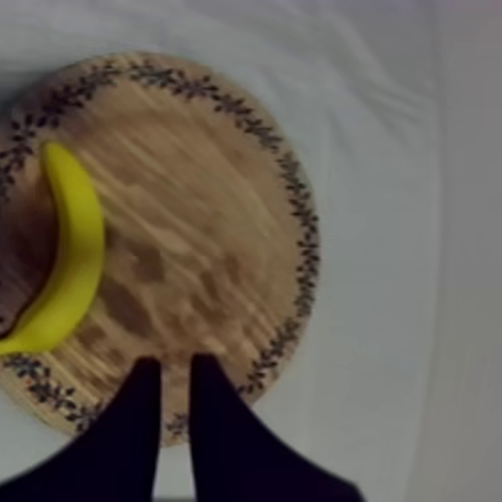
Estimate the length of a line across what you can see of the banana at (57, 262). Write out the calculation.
True size ≈ 12.5 cm
Endpoints: (32, 353), (84, 168)
Size in the image = √((84 - 32)² + (353 - 168)²) = 192 px
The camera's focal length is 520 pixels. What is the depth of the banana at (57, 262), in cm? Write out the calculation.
Distance = focal length · true size / size in the image = 520 · 12.5 / 192 = 33.9 cm
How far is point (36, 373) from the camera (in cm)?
33.9
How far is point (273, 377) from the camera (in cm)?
43.2
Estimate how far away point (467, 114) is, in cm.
53.0
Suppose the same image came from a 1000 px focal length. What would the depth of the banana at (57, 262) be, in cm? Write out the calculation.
Distance = focal length · true size / size in the image = 1000 · 12.5 / 192 = 65.1 cm
